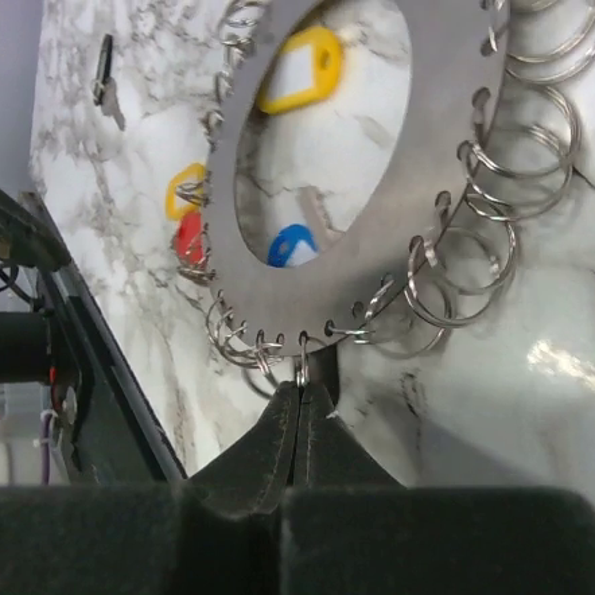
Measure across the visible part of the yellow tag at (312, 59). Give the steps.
Physical size ≈ 3.0 cm
Endpoints: (288, 110), (327, 29)
Size in the image = √((327 - 288)² + (110 - 29)²) = 90 px
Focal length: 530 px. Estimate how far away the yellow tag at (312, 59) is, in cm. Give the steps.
Distance = focal length × physical size / size in the image = 530 × 3.0 / 90 = 17.7 cm
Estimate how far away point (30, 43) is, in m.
0.583
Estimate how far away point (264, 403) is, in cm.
20.7
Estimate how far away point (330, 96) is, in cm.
17.5
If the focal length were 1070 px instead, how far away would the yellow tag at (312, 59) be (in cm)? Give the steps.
Distance = focal length × physical size / size in the image = 1070 × 3.0 / 90 = 35.7 cm
